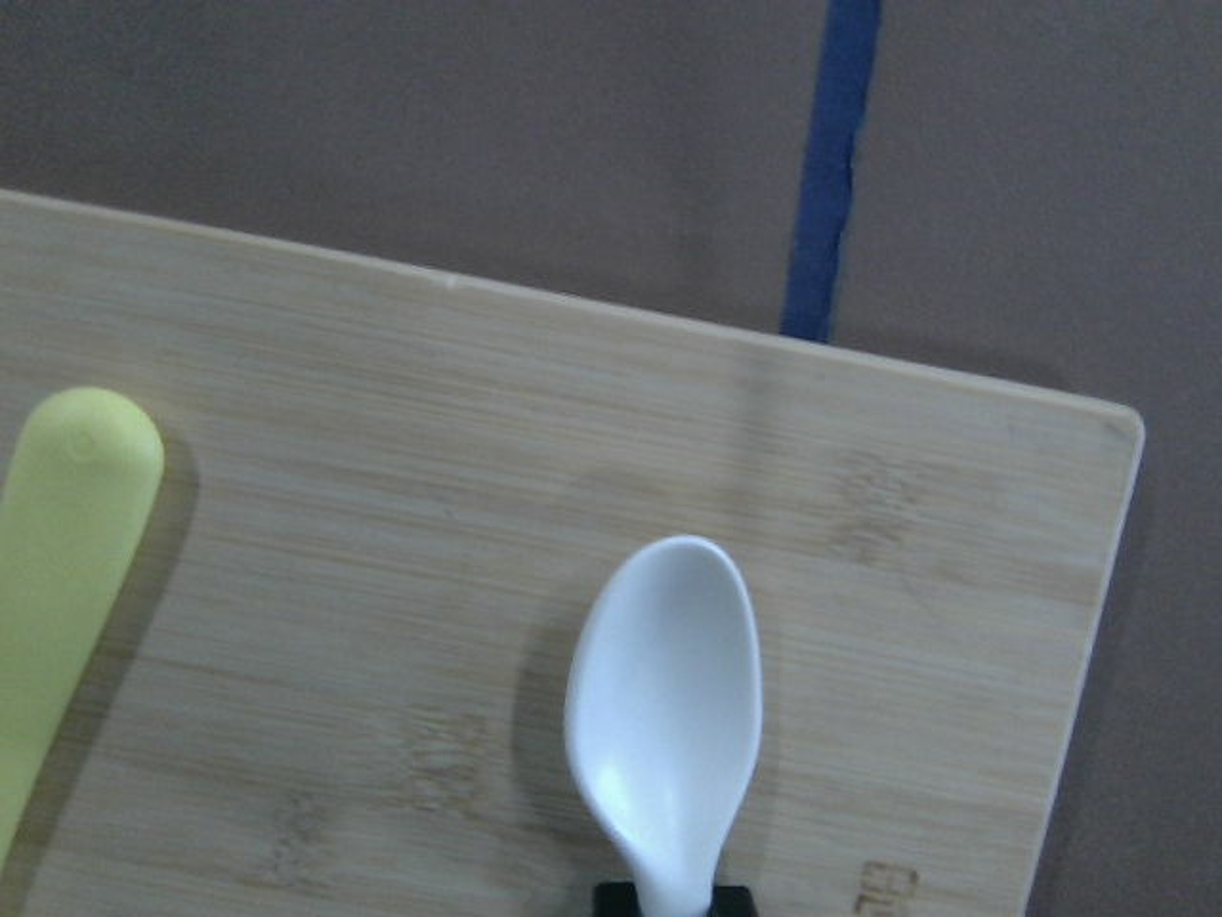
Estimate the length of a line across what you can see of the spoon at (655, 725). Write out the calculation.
Actual size ~ 3.1 cm
Opposite edges: (566, 725), (760, 725)
Apparent size = 760 - 566 = 194 px
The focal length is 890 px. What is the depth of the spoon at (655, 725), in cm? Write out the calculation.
Depth = focal length * actual size / apparent size = 890 * 3.1 / 194 = 14.2 cm
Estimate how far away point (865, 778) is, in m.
0.153
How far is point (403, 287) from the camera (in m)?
0.146
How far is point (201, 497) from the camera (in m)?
0.149
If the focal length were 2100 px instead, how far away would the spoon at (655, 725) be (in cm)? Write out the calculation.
Depth = focal length * actual size / apparent size = 2100 * 3.1 / 194 = 33.6 cm
